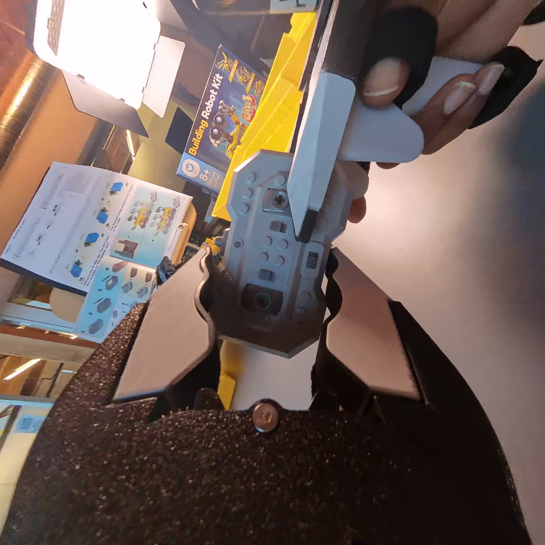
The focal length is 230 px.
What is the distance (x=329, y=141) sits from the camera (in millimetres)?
94

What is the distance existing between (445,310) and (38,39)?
0.68 m

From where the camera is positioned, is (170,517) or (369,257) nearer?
(170,517)

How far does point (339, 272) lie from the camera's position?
0.357ft

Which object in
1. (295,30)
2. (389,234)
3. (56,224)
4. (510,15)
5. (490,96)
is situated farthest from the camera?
(56,224)

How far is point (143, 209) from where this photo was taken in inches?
20.92

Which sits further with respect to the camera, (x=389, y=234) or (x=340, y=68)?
(x=389, y=234)

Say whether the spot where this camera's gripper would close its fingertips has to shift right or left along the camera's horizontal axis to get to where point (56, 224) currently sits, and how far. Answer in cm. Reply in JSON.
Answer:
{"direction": "left", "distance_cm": 51.6}

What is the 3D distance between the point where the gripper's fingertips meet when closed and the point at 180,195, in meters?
0.47

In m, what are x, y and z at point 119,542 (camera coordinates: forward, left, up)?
(0.036, 0.024, -0.043)

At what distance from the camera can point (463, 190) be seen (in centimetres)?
16.2

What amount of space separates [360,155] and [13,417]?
470.4 cm

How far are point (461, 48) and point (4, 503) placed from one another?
5.25 m

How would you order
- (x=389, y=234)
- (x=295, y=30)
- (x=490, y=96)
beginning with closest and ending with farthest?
(x=490, y=96)
(x=389, y=234)
(x=295, y=30)

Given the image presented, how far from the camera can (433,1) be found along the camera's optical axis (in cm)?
9.7

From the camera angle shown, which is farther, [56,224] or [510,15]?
[56,224]

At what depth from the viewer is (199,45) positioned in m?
0.57

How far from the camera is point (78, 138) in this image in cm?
319.0

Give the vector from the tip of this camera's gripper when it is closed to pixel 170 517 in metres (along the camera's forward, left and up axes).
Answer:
(-0.114, 0.017, -0.056)

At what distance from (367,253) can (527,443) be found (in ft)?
0.51

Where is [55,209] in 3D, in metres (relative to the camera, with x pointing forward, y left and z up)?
(0.562, 0.534, 0.155)

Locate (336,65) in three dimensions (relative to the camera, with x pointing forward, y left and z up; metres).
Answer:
(0.088, -0.025, 0.080)

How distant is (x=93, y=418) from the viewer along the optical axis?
0.06 meters

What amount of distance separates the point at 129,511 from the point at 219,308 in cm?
8.3

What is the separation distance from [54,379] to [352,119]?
19.585 ft

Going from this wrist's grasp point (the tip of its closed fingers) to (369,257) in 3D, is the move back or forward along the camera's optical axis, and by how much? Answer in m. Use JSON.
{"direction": "forward", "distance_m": 0.066}

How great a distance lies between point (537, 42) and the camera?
0.15m
